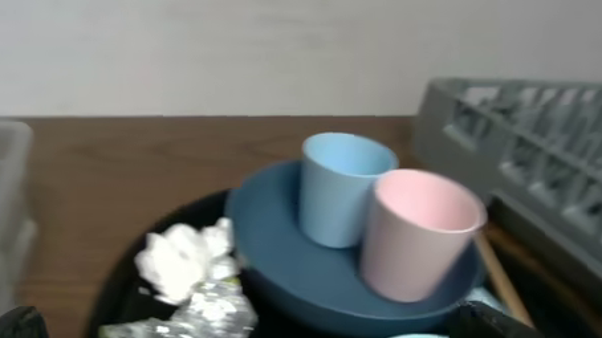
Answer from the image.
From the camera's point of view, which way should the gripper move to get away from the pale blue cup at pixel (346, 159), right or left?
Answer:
Left
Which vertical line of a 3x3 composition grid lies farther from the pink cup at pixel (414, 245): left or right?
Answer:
Left
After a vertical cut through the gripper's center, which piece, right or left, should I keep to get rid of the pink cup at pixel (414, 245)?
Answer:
Left
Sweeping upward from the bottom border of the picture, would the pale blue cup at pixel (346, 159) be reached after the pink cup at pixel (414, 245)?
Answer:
Yes
